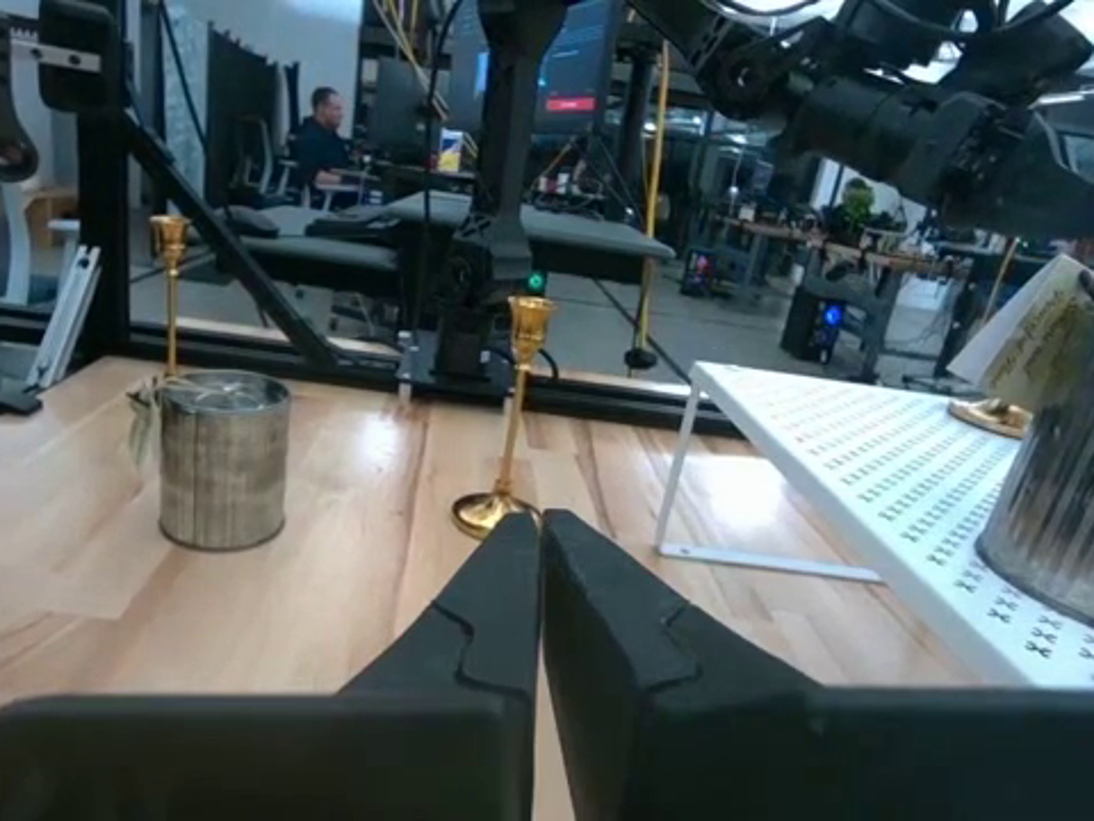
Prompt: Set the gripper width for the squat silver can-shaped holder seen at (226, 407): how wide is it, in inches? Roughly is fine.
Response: The squat silver can-shaped holder seen at (226, 407): about 3 in.

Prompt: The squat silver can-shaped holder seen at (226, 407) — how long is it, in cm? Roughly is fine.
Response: 11 cm, roughly.

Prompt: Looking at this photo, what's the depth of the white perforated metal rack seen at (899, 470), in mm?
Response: Its depth is about 337 mm.

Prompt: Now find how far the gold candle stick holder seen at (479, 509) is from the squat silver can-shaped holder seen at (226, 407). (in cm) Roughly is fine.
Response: Roughly 19 cm in a straight line.

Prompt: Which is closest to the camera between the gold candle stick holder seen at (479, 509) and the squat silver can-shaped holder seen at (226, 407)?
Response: Closer: the squat silver can-shaped holder

